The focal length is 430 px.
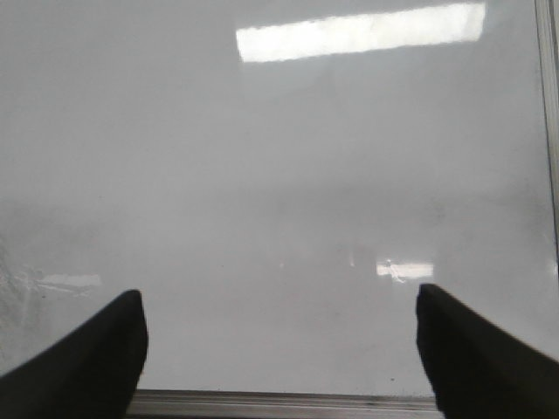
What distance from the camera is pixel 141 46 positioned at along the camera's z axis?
34.8cm

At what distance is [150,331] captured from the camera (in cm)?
33.2

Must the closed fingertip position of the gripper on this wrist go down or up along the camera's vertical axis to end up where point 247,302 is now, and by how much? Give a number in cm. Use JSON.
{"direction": "down", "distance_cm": 4.6}

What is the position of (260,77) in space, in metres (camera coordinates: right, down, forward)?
(-0.018, -0.097, 0.336)

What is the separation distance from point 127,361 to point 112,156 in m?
0.272

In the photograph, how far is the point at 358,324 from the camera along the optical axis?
12.40 inches

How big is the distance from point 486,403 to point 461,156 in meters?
0.257

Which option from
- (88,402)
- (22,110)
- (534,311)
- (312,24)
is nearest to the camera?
(88,402)

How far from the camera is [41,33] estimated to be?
35.7 centimetres

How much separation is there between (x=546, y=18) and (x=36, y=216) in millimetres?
422

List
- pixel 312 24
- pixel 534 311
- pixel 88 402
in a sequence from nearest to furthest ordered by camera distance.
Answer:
pixel 88 402 → pixel 534 311 → pixel 312 24

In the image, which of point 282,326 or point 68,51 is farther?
point 68,51

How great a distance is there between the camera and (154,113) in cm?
34.4

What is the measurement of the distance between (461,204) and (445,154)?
3.8 cm

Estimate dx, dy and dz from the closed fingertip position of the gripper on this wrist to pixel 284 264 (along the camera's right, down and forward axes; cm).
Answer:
(0.0, 1.7, 20.7)

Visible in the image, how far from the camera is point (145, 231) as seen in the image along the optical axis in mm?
338

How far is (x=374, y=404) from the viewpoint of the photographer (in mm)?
309

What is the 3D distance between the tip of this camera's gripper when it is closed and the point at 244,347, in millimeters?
222

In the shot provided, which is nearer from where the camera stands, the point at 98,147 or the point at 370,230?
the point at 370,230

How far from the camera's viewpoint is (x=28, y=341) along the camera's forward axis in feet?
1.126

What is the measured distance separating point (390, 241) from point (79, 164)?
0.254 metres

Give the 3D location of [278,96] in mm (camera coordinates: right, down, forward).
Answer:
(-4, -81, 334)

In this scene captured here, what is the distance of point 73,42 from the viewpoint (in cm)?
35.4

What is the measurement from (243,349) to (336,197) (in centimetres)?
13.4

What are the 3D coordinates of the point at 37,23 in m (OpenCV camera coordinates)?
(-0.205, -0.148, 0.358)

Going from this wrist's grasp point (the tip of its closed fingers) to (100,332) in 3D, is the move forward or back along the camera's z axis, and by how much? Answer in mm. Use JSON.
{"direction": "back", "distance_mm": 25}
